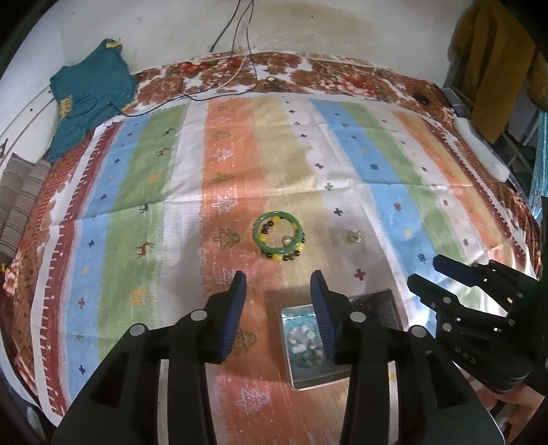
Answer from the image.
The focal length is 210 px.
**Question:** How far is it from the spot at x=111, y=142 over to the floral bedsheet at pixel x=343, y=75? Report lengths in cm. Return JSON.
**Answer:** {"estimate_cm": 89.0}

**Question:** Tell me by how much the floral bedsheet at pixel x=343, y=75 is farther from the camera than the spot at x=434, y=277. Report lengths in cm. Return JSON.
**Answer:** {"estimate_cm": 39.6}

**Question:** If you stretched a string from the spot at x=434, y=277 straight to the spot at x=453, y=224, how long would it be? Report lengths in cm. Return JSON.
**Answer:** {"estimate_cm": 18.5}

**Question:** Checking: how far is the spot at x=111, y=142 from my camera right now? Report lengths in cm. Return JSON.
**Answer:** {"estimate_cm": 42.0}

**Question:** Let me know the depth of the spot at x=211, y=375. Report lengths in cm. Return JSON.
**Answer:** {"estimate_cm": 19.9}

**Question:** Compute the depth of the spot at x=260, y=136 in camera coordinates. Report lengths in cm. Return JSON.
**Answer:** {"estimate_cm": 45.2}

